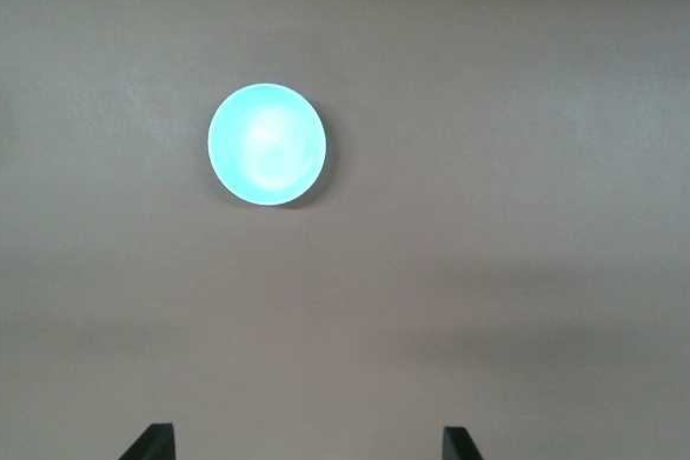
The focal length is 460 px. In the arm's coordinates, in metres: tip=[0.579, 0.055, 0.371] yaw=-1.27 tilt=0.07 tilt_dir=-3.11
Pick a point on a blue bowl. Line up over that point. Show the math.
Blue bowl: pixel (266, 146)
Where the gripper would land: (336, 264)
Offset right in the image ≈ -0.074 m
Offset up in the image ≈ 0.133 m
Image right, in the arm's axes = (cos(yaw), sin(yaw)) = (cos(-1.27), sin(-1.27)) = (0.296, -0.955)
Image up, in the arm's axes = (-sin(yaw), cos(yaw)) = (0.955, 0.296)
Move = offset right × image right + offset up × image up = -0.074 × (0.296, -0.955) + 0.133 × (0.955, 0.296) = (0.105, 0.110) m
Goal = tip + move = (0.579, 0.055) + (0.105, 0.110) = (0.684, 0.165) m
Length of the move = √(0.105² + 0.110²) = 0.152 m
Lined up before the move (within 0.02 m)? 0.152 ≥ 0.02, so no
